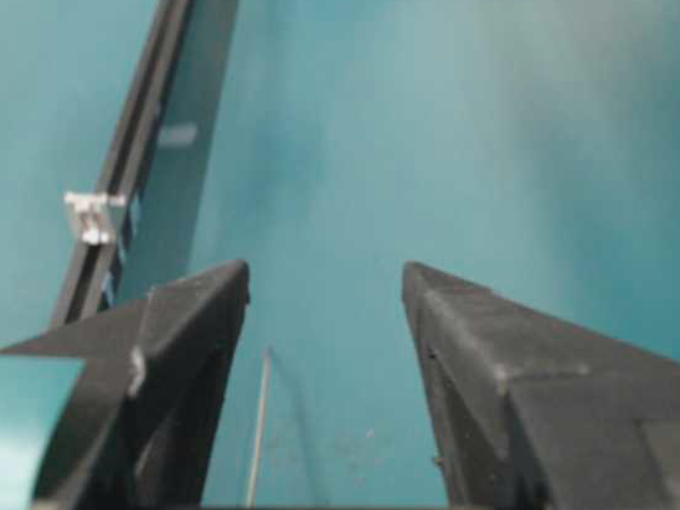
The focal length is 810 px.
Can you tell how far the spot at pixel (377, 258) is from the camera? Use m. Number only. 0.427
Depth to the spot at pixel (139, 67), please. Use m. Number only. 0.471
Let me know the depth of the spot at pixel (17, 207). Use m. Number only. 0.436
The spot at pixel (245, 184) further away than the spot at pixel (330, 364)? Yes.
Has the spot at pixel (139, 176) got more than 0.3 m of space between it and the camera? Yes.
